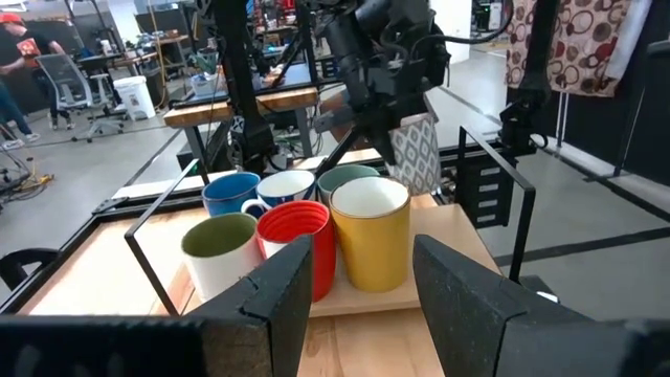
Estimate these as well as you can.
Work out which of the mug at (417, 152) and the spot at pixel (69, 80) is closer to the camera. the mug at (417, 152)
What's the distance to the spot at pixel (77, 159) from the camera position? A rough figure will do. 417 cm
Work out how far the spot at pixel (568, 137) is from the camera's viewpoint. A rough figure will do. 266 cm
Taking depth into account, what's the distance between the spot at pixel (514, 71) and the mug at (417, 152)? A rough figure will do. 297 cm
